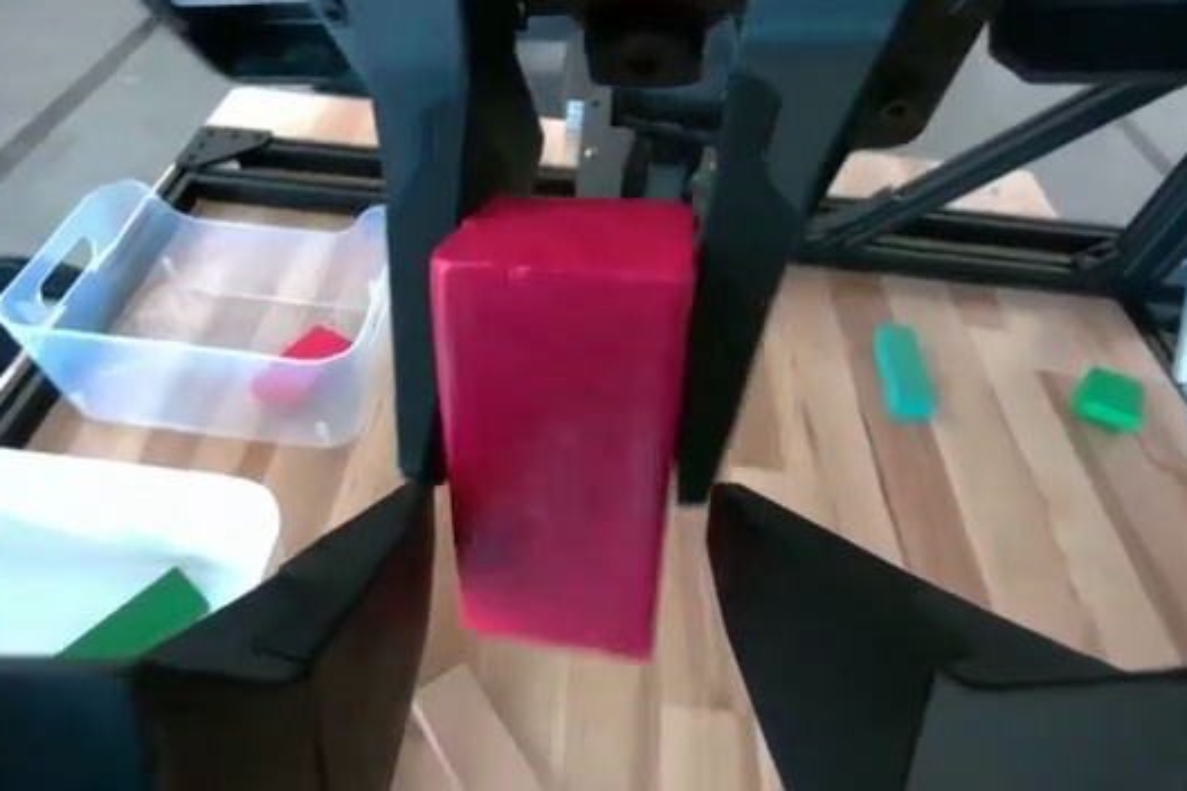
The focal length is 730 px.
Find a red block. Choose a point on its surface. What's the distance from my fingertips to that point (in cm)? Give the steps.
Where the fingertips would meet: at (584, 521), depth ~ 11.0 cm
Red block: at (560, 270), depth ~ 8.8 cm
Ahead = object depth - fingertip depth = 8.8 - 11.0 = -2.2 cm
Right of the fingertips ~ -0.5 cm
Down from the fingertips ~ -3.4 cm
Total distance = sqrt(ahead**2 + right**2 + down**2) = sqrt((-2.2)**2 + (-0.5)**2 + (-3.4)**2) = 4.1 cm
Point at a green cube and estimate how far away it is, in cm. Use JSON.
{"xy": [1109, 394], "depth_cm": 46.4}
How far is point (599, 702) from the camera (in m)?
0.336
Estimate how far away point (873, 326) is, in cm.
51.7
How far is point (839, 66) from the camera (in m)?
0.096
